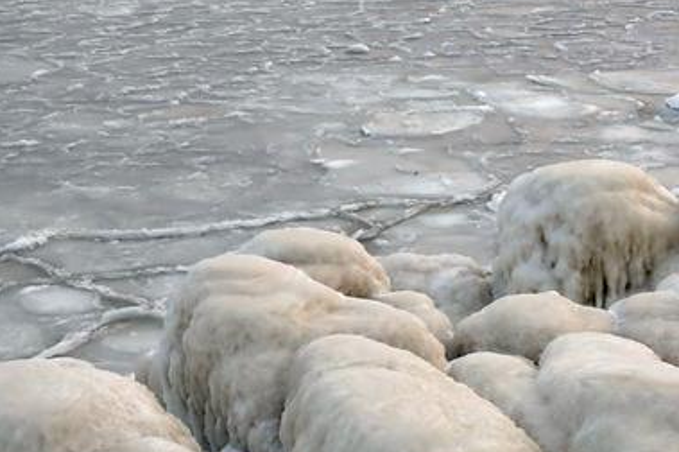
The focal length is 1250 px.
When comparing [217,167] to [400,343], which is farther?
[217,167]

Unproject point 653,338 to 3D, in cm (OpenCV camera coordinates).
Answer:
(74, 27, 293)

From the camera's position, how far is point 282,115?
233 inches

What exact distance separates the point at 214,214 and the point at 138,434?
2.19m

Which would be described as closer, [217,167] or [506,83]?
[217,167]

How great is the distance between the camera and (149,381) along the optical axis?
3.14 metres

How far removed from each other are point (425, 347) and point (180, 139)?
3.00 metres

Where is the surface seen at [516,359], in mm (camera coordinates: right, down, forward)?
(397, 299, 2792)

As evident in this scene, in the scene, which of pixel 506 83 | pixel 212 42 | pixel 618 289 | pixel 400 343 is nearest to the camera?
pixel 400 343

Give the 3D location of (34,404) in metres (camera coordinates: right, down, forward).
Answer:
(-0.58, 0.34, 2.52)

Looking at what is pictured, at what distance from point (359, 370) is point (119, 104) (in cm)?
393

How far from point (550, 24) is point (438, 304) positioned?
453cm

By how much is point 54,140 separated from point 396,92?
5.48 feet

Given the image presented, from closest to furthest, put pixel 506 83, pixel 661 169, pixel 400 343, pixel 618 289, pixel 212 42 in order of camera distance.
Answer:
pixel 400 343 < pixel 618 289 < pixel 661 169 < pixel 506 83 < pixel 212 42

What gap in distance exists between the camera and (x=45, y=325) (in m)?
3.87

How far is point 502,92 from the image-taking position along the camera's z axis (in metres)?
6.15

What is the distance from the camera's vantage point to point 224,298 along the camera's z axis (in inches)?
116

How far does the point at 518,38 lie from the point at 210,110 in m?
2.19

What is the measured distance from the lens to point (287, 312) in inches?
113

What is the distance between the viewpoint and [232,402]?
2805 millimetres

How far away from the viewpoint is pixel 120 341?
373cm

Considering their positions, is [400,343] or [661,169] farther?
[661,169]

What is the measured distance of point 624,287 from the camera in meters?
3.49
